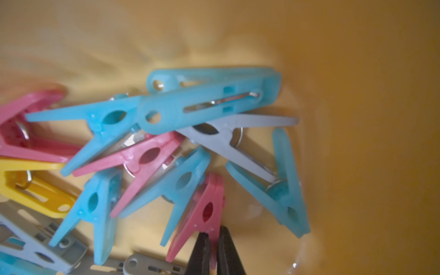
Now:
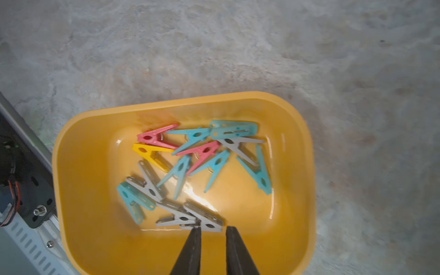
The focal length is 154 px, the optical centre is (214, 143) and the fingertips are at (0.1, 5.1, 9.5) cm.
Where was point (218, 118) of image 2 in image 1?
[169, 63]
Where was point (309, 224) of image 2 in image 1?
out of view
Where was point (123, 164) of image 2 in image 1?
out of view
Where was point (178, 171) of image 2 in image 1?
[90, 210]
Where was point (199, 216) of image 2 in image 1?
out of view
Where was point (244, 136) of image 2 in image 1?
[246, 112]
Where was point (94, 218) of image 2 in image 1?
out of view
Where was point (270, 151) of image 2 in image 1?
[310, 142]
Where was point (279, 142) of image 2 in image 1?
[332, 121]
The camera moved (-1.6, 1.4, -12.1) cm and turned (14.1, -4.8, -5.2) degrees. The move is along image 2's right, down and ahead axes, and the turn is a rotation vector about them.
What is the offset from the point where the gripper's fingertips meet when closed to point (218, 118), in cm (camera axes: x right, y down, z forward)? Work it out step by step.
In image 1: (169, 63)
Lens distortion: small
Corrected for the turn = (169, 63) rotated by (-14.1, 4.8, 5.2) degrees = (191, 105)
Parallax in x = 191 - 218 = -27 px
Pixels from centre = 191 - 214 = -23 px
Depth = (focal length * move right - pixels from centre * move ahead) / parallax = (154 * (-1.6) - (-23) * (-12.1)) / (-27) = (-246.4 - 278.3) / (-27) = -524.7 / (-27) = 19.4 cm
Right of the camera = (x - centre x) * depth / focal length = (218 - 214) * 19.4 / 154 = 0.5 cm
Down from the camera = (y - centre y) * depth / focal length = (118 - 143) * 19.4 / 154 = -3.1 cm
From the fingertips = (right, down, depth) - fingertips = (0.5, -3.1, 19.4) - (0.1, 5.1, 9.5) = (0.4, -8.2, 9.9) cm
Between the fingers? no
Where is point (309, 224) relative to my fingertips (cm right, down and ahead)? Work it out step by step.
In image 1: out of view, so can't triangulate
Depth ≈ 13.0 cm
Right of the camera ≈ 8.0 cm
Down from the camera ≈ 6.4 cm
From the fingertips = (right, down, depth) - fingertips = (8.0, 6.4, 13.0) - (0.1, 5.1, 9.5) = (7.9, 1.3, 3.5) cm
Between the fingers? no
